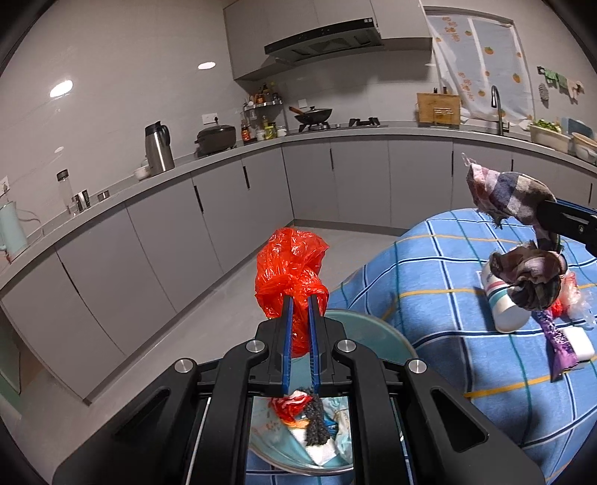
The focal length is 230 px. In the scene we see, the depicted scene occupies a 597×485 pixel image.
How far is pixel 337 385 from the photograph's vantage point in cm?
6.5

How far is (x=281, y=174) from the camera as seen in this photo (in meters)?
1.741

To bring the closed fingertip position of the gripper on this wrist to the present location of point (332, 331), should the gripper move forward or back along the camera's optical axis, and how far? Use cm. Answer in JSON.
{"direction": "back", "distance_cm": 3.9}

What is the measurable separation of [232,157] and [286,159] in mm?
547

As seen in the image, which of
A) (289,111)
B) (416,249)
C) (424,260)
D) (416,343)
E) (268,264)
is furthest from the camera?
(289,111)

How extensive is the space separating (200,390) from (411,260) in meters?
0.363

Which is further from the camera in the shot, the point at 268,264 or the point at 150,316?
the point at 150,316

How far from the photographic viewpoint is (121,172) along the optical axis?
3.755 feet

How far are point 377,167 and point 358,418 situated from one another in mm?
1556

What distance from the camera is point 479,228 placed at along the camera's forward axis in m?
0.392

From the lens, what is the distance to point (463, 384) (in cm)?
14.9

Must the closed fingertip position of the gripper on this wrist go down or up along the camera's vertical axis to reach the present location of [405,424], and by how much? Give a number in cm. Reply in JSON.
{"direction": "down", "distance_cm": 2.3}

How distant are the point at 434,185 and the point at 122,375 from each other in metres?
2.125

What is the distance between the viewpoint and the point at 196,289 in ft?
3.980

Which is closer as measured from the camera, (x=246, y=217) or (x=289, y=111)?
(x=246, y=217)

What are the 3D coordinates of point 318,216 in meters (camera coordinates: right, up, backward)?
(0.160, 0.231, -1.853)

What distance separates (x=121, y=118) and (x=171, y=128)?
43.7 centimetres

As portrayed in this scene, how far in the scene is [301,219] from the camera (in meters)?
1.955

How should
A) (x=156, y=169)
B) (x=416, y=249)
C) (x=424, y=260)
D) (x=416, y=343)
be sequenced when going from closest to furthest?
1. (x=416, y=343)
2. (x=424, y=260)
3. (x=416, y=249)
4. (x=156, y=169)

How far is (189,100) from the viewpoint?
1.451 meters

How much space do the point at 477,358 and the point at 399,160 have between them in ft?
4.577

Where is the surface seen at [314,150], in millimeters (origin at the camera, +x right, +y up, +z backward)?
(114, 686, -1575)

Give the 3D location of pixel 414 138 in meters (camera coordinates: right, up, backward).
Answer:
(0.712, 0.656, -1.182)

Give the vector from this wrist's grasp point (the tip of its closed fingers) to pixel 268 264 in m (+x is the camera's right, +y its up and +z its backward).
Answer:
(-0.021, 0.022, -0.026)

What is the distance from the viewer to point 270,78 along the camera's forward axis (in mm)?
1926

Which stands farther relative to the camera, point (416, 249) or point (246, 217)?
point (246, 217)

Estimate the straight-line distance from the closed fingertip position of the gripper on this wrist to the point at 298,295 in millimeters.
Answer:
6
